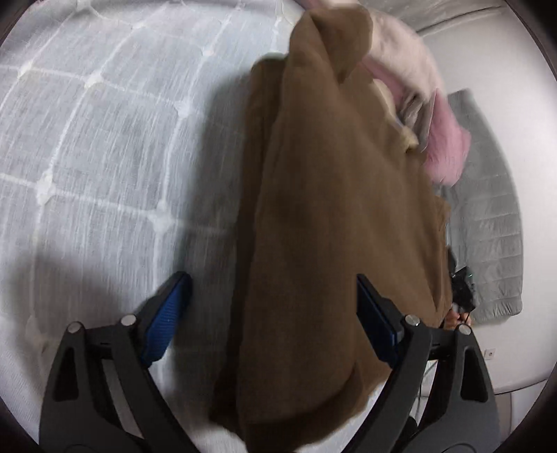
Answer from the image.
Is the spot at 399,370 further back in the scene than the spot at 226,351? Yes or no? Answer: no
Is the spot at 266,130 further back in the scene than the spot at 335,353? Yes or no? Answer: yes
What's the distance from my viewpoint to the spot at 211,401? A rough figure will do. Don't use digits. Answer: three inches
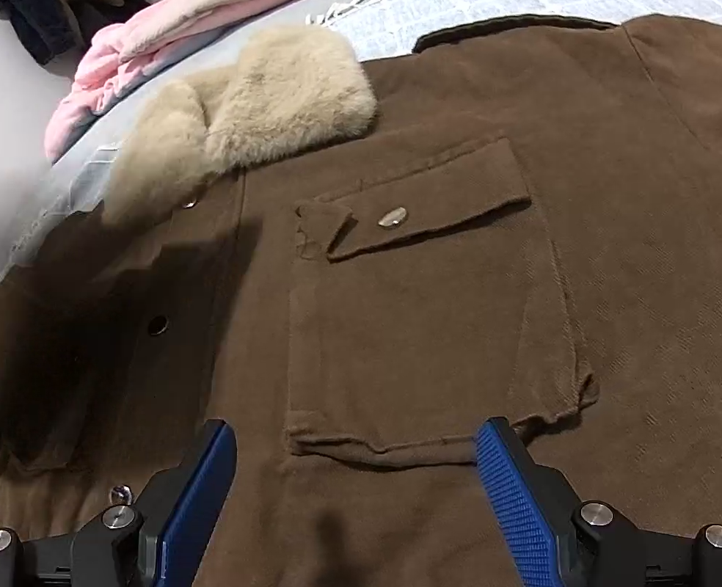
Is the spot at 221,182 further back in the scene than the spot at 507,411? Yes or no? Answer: yes
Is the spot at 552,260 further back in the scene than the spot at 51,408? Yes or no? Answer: no
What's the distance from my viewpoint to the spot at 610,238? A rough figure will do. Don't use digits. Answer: six inches
